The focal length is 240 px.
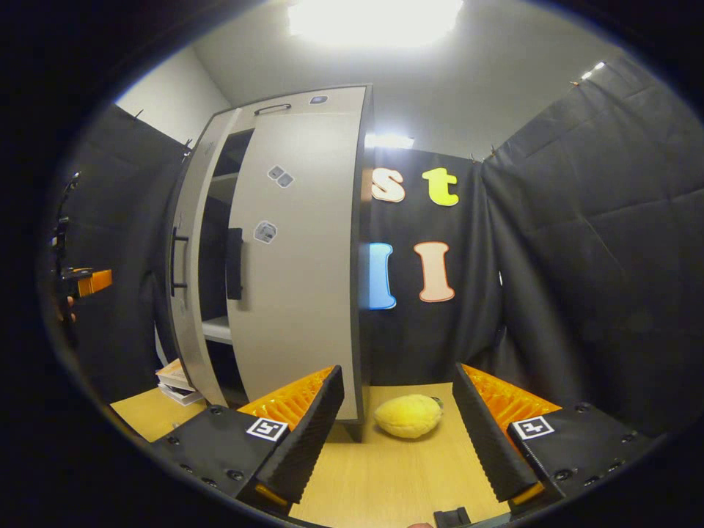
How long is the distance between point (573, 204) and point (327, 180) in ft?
2.582

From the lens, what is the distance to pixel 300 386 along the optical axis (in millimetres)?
122

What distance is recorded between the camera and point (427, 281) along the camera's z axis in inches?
40.48

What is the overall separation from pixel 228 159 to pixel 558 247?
1284mm

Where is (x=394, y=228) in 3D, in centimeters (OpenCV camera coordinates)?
(20.0, -19.2, 108.3)

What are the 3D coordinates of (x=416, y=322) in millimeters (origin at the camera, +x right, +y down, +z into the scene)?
(284, 300, 995)

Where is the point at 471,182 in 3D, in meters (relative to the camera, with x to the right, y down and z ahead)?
(0.670, -0.548, 1.143)

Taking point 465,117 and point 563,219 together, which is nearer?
point 563,219

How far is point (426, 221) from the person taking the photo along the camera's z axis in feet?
3.588

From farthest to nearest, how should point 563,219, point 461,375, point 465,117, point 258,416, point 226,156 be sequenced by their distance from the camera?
point 465,117
point 226,156
point 563,219
point 461,375
point 258,416

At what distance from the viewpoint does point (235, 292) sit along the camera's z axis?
0.449m

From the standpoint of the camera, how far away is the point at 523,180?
765mm

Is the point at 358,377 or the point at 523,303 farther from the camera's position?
the point at 523,303

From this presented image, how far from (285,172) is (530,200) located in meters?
0.927

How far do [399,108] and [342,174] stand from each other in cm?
190.2

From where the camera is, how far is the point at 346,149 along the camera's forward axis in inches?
18.71

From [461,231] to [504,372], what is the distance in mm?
817

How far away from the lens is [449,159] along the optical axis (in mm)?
1185

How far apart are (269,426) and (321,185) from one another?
47.9 centimetres

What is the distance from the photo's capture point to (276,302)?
459 mm

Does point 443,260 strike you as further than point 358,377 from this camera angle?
Yes

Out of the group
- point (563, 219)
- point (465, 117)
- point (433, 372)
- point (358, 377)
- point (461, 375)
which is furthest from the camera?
point (465, 117)

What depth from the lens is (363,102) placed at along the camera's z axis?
0.498 m
